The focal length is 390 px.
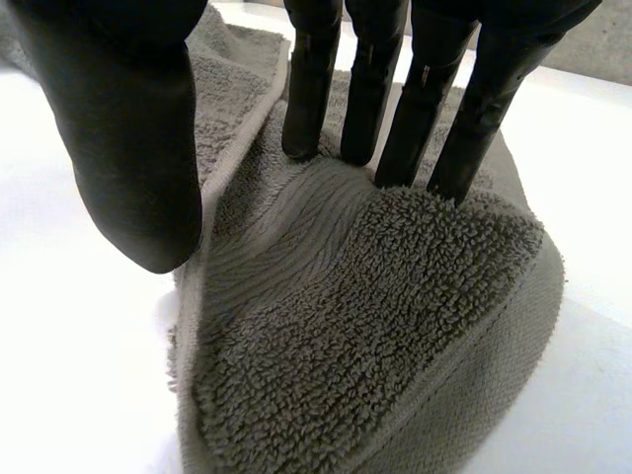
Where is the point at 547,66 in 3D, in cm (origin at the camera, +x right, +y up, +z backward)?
(34.5, 24.6, -56.6)

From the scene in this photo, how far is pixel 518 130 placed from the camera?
29.6cm

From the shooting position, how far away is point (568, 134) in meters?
0.30

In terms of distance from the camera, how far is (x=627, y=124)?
1.133 feet

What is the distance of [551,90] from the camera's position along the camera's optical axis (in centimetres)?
42.9

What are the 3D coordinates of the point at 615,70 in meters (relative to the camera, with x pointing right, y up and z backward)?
(0.411, 0.221, -0.522)

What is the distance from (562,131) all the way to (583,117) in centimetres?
7.0

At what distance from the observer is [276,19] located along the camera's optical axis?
67.8cm

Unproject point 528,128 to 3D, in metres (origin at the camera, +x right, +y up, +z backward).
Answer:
(0.169, 0.082, -0.301)

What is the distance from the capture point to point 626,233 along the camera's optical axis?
188 mm

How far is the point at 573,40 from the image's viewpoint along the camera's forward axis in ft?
1.76

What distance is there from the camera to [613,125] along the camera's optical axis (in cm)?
33.7

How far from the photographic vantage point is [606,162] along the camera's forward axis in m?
0.26
